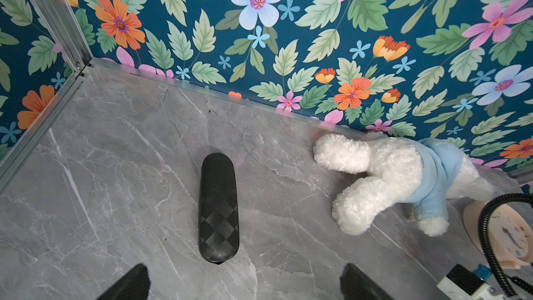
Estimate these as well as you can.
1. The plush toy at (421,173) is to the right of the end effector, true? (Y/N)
Y
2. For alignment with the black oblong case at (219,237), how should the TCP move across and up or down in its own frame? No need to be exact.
4 centimeters to the left, 13 centimeters down
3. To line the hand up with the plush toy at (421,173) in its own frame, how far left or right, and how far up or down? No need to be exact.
30 centimeters to the right, 8 centimeters down
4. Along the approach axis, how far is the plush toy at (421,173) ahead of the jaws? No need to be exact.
roughly 23 centimeters
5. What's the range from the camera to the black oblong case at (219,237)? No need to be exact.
roughly 29 centimeters
